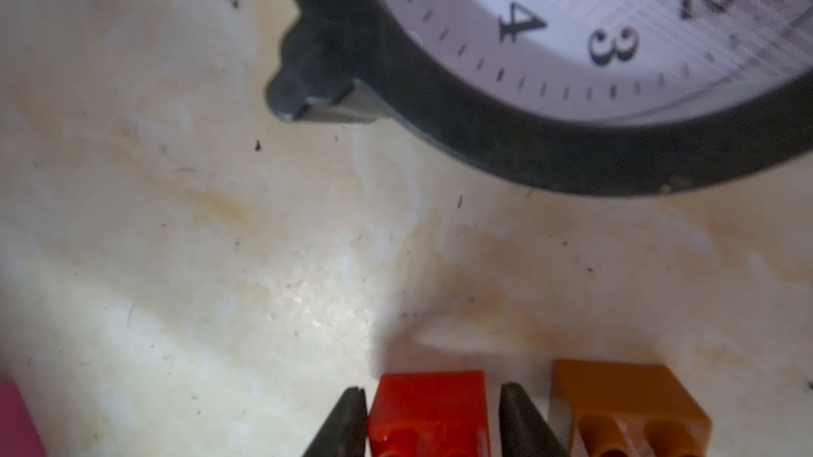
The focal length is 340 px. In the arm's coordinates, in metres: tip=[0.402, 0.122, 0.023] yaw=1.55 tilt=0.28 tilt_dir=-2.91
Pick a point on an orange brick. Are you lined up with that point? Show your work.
Orange brick: at (629, 413)
Spot straight below the gripper: (428, 418)
Offset right in the picture ≈ 0.049 m
Offset up in the picture ≈ 0.011 m
Picture right, in the arm's axes = (cos(yaw), sin(yaw)) = (cos(1.55), sin(1.55)) = (0.021, 1.000)
Picture up, in the arm's axes = (-sin(yaw), cos(yaw)) = (-1.000, 0.021)
Move = offset right × picture right + offset up × picture up = 0.049 × (0.021, 1.000) + 0.011 × (-1.000, 0.021) = (-0.010, 0.049) m
New position = tip + move = (0.402, 0.122) + (-0.010, 0.049) = (0.392, 0.171) m
Distance to move = √((-0.010)² + 0.049²) = 0.050 m
Lined up (within 0.02 m)? 0.050 ≥ 0.02, so no
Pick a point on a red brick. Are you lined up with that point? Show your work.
Red brick: at (433, 450)
Spot straight below the gripper: (428, 418)
Offset right in the picture ≈ 0.002 m
Offset up in the picture ≈ -0.001 m
Picture right, in the arm's axes = (cos(yaw), sin(yaw)) = (cos(1.55), sin(1.55)) = (0.021, 1.000)
Picture up, in the arm's axes = (-sin(yaw), cos(yaw)) = (-1.000, 0.021)
Move = offset right × picture right + offset up × picture up = 0.002 × (0.021, 1.000) + (-0.001) × (-1.000, 0.021) = (0.001, 0.002) m
New position = tip + move = (0.402, 0.122) + (0.001, 0.002) = (0.403, 0.124) m
Distance to move = √(0.001² + 0.002²) = 0.002 m
Lined up (within 0.02 m)? 0.002 < 0.02, so yes
